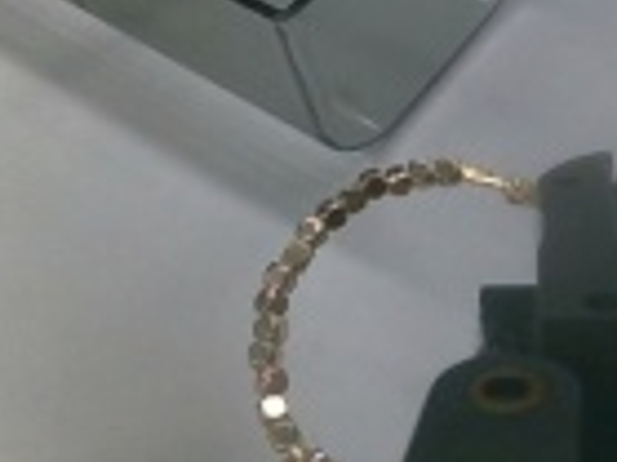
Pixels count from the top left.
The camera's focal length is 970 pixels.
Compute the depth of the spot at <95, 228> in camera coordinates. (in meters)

around 0.184 m

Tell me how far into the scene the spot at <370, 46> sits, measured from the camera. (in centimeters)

around 15.7 cm

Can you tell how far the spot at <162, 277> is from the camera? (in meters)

around 0.175 m

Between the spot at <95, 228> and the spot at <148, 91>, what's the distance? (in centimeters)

around 3.1 cm

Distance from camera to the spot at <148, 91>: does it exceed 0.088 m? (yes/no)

yes

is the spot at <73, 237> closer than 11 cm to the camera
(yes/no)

no

